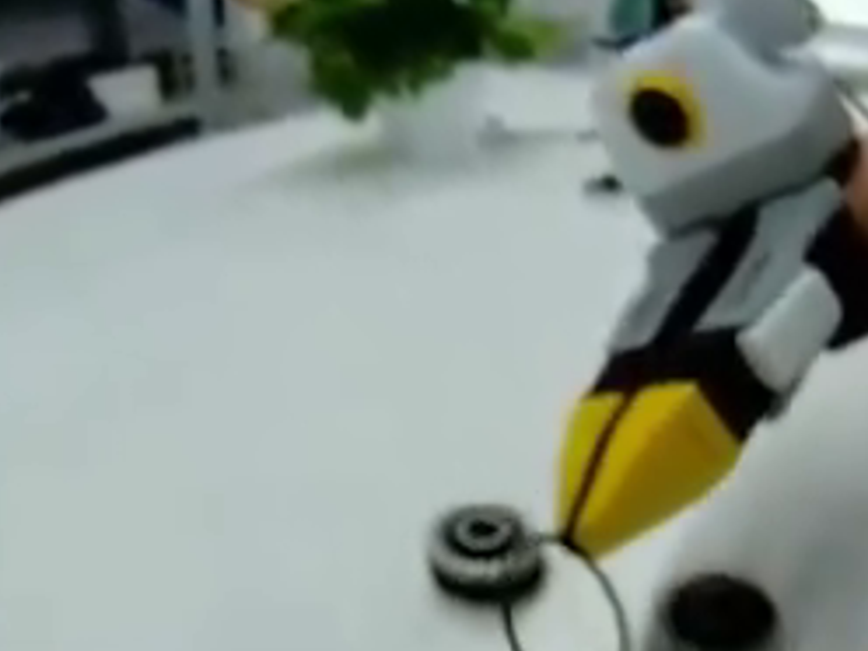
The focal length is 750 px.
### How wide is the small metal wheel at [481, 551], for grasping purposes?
Approximately 0.04 meters.

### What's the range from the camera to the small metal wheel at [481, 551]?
Approximately 0.26 meters.

